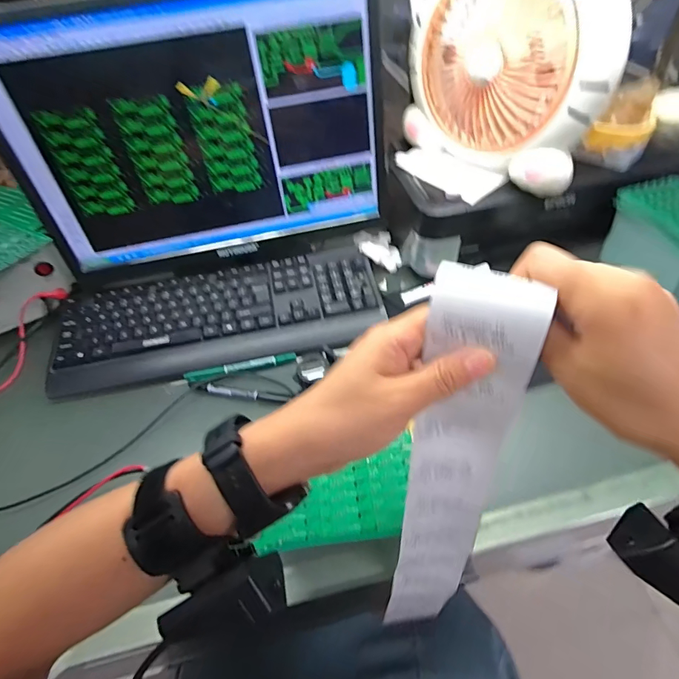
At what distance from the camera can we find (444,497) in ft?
0.947

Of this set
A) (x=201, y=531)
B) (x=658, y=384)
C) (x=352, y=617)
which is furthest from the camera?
(x=352, y=617)

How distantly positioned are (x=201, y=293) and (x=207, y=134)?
0.665 ft

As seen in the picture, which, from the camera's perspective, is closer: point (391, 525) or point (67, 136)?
point (391, 525)

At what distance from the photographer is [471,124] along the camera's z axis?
0.536m

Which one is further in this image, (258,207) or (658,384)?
(258,207)

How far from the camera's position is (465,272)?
0.206 metres

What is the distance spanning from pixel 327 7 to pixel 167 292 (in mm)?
396

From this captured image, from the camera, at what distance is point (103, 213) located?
1.747 feet

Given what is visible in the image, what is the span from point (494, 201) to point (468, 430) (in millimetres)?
397

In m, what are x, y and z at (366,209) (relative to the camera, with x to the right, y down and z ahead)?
(0.038, -0.184, 0.586)

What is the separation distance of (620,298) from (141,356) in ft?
1.692

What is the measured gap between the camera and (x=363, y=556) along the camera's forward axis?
1.253 ft

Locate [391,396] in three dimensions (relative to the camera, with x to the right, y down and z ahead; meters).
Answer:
(0.027, 0.029, 0.210)

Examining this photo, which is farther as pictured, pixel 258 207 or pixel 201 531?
pixel 258 207

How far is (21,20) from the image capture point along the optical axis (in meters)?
0.402

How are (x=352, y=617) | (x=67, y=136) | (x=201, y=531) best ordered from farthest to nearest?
1. (x=352, y=617)
2. (x=67, y=136)
3. (x=201, y=531)

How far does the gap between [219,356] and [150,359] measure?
0.089 meters

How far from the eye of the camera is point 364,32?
457mm

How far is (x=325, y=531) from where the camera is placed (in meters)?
0.331

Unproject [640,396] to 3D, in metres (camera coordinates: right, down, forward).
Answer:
(0.135, 0.026, 0.186)

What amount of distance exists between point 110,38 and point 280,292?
12.79 inches

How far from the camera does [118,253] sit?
56.2 centimetres
